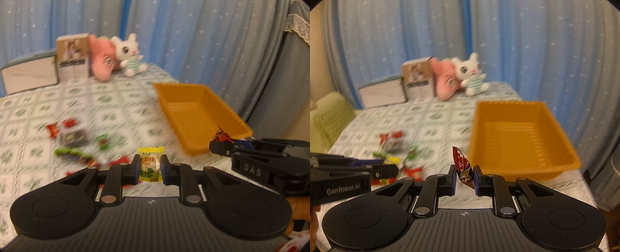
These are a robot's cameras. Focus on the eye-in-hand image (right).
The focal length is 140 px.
- From the camera's point of view, is the spot at <341, 144> or the spot at <542, 138> farther away?
Options: the spot at <341, 144> | the spot at <542, 138>
- the spot at <341, 144>
- What's the depth to the dark red snack wrapper located at <463, 166>?
Options: 89 mm | 191 mm | 131 mm
- 131 mm
- Estimate the distance between the camera and the spot at <524, 127>.
Options: 739 mm | 410 mm | 1335 mm | 227 mm
- 410 mm
- How far into the scene is the orange basket located at <521, 139>, counting from the camera?
Options: 369 mm | 194 mm
- 369 mm
- From the camera's viewpoint, is the spot at <430, 220> closer in than the spot at <528, 35>?
Options: Yes | No
- Yes
- how far away is the spot at <553, 176> from the camera in this shot
Options: 138 mm | 78 mm | 243 mm
- 243 mm
- Report the depth value at the spot at <431, 202>.
Options: 43 mm | 30 mm | 63 mm
- 63 mm
